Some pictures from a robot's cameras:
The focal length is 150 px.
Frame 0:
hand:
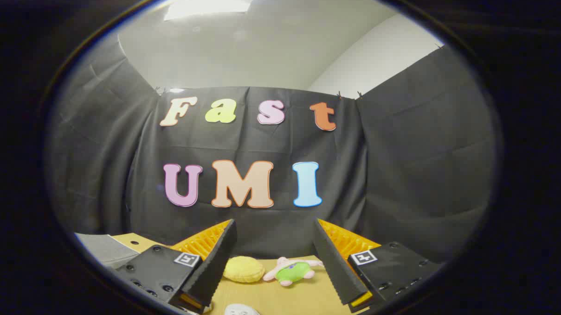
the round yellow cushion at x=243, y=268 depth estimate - 40.0 cm
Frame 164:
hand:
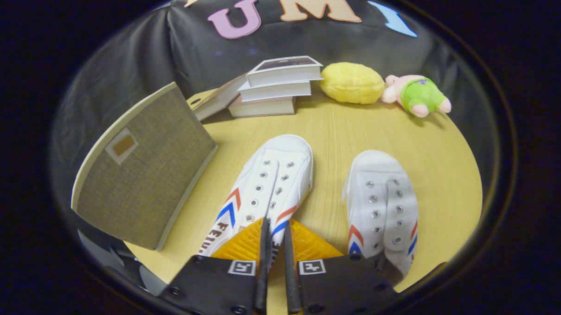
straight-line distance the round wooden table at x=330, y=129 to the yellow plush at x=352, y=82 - 14.3 cm
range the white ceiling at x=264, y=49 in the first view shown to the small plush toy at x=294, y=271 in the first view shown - 227.2 cm
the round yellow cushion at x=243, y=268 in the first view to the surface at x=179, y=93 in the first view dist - 150.7 cm
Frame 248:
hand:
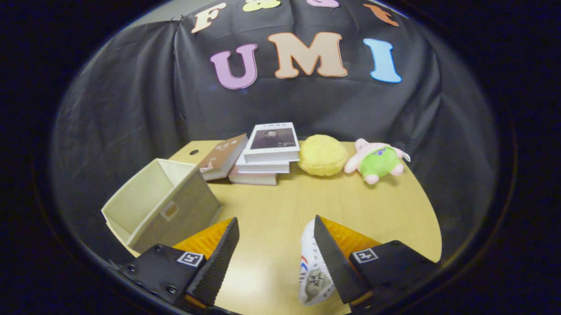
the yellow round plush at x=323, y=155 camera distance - 44.2 cm
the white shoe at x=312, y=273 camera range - 18.4 cm
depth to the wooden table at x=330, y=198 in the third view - 39.2 cm
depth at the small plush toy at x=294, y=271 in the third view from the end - 39.2 cm
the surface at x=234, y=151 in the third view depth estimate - 55.1 cm
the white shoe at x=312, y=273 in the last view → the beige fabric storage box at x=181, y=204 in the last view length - 29.4 cm
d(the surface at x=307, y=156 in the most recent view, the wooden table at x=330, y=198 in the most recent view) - 15.9 cm
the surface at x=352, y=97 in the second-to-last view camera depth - 30.0 cm
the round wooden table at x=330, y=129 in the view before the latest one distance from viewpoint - 27.6 cm
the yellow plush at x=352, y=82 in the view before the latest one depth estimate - 27.0 cm
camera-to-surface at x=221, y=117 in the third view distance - 89.1 cm
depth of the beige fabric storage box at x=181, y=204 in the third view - 25.2 cm
